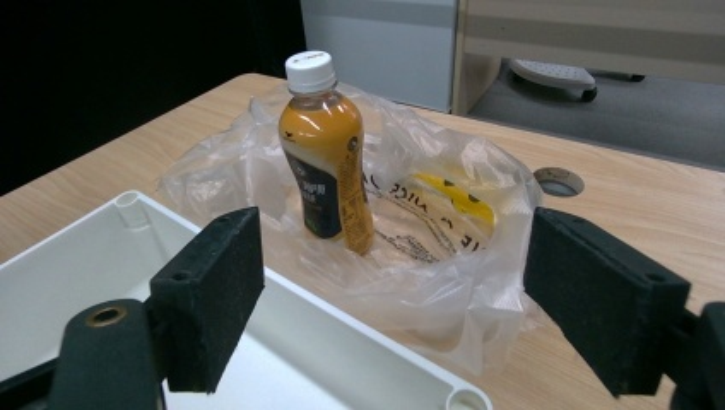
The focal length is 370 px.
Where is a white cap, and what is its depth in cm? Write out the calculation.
Location: (308, 65)
Endpoints: (288, 74), (332, 68)
Size in the image = √((332 - 288)² + (74 - 68)²) = 44 px
Physical size ≈ 2.7 cm
Distance = focal length × physical size / size in the image = 370 × 2.7 / 44 = 22.7 cm
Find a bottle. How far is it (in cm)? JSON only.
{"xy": [320, 120], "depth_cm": 23.9}
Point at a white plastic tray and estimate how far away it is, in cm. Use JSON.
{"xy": [313, 363], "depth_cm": 24.0}
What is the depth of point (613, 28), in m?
1.13
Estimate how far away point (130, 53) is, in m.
1.21
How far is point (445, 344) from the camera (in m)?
0.24
